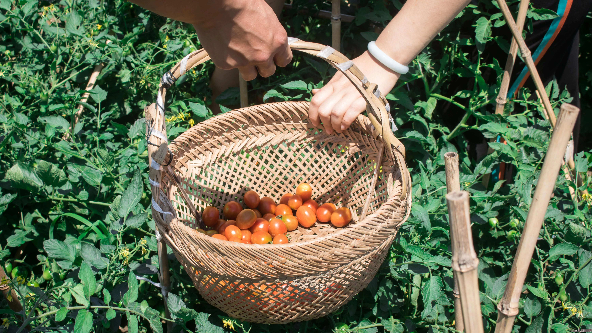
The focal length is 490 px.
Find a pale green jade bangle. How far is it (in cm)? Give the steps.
Location: (386, 59)
Endpoints: (368, 45), (406, 73)
Size in the image = √((406 − 368)² + (73 − 45)²) = 47 px
True size ≈ 7.1 cm
Distance = focal length × true size ÷ size in the image = 490 × 7.1 ÷ 47 = 74.0 cm
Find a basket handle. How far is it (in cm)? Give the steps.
Location: (334, 60)
Endpoints: (176, 65), (389, 113)
Size in the image = √((389 − 176)² + (113 − 65)²) = 218 px
True size ≈ 29.0 cm
Distance = focal length × true size ÷ size in the image = 490 × 29.0 ÷ 218 = 65.2 cm
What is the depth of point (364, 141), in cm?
79.8
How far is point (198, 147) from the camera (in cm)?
79.7
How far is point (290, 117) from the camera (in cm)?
82.8
